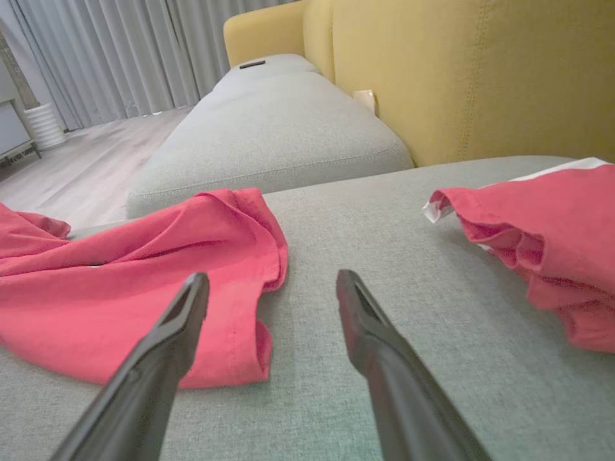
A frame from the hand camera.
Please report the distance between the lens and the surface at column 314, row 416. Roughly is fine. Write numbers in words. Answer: fifteen centimetres
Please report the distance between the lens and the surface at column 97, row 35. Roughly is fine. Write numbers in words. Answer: two hundred ninety-eight centimetres
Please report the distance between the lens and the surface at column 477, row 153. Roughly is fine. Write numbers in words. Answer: fifty-three centimetres
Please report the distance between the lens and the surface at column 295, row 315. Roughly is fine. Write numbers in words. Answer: twenty centimetres
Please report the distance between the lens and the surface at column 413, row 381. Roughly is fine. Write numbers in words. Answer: seven centimetres
